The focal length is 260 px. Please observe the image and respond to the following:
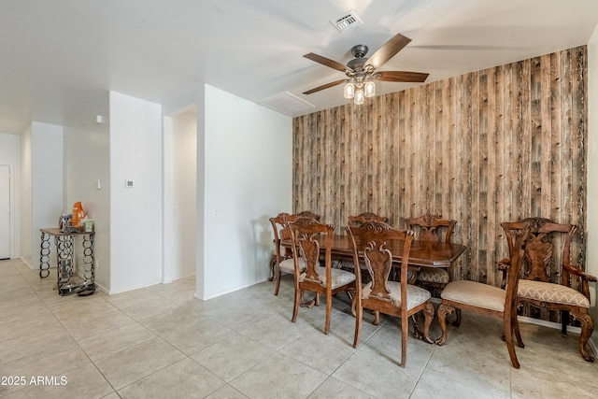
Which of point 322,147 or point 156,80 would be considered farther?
point 322,147

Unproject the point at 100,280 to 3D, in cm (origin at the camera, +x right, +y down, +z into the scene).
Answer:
(-284, 116, 379)

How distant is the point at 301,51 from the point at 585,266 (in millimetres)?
3392

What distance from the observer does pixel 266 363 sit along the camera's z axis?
2047mm

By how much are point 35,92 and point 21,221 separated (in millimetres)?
3700

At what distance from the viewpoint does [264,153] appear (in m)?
4.26

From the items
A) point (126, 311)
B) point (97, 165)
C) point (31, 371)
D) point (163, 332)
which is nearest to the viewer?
point (31, 371)

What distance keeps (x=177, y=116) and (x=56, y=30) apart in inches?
79.6

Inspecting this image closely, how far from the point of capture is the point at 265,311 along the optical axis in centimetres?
301

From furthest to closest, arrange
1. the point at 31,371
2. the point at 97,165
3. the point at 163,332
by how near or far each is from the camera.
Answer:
the point at 97,165
the point at 163,332
the point at 31,371

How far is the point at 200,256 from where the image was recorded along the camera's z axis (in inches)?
134

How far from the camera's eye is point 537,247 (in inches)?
104

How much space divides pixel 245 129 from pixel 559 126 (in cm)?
364

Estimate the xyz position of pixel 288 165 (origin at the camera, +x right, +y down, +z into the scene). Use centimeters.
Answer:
(-19, -60, 474)

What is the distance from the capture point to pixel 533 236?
8.76 ft

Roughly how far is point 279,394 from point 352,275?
1385 mm

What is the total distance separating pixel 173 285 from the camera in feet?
12.9

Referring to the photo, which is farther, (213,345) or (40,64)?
(40,64)

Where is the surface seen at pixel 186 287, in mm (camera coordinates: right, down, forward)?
(-1632, 1273, 3834)

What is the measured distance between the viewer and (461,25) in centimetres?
222

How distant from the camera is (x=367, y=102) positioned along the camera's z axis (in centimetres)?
392

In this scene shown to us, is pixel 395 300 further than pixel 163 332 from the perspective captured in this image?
No

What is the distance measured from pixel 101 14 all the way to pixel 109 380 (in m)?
2.70
